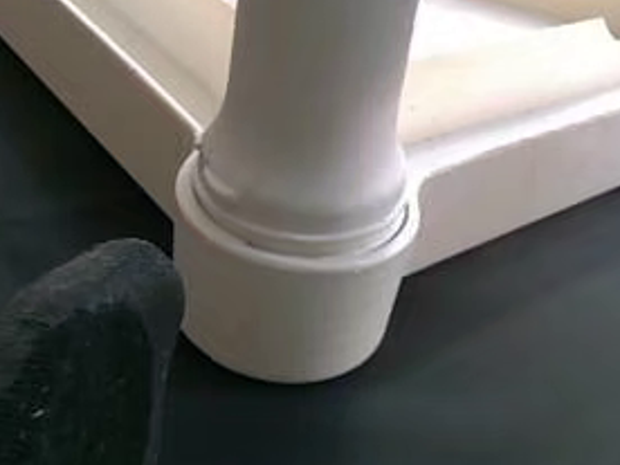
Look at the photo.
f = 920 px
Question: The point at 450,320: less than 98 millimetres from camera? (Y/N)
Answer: N

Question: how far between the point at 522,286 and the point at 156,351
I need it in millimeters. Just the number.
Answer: 182

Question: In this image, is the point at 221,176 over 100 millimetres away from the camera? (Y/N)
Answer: Y

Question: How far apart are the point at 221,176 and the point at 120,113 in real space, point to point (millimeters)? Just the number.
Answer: 70

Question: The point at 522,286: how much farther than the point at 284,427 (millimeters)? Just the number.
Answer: 57

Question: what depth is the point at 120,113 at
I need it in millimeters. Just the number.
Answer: 251

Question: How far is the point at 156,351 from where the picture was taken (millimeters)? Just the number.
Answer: 94

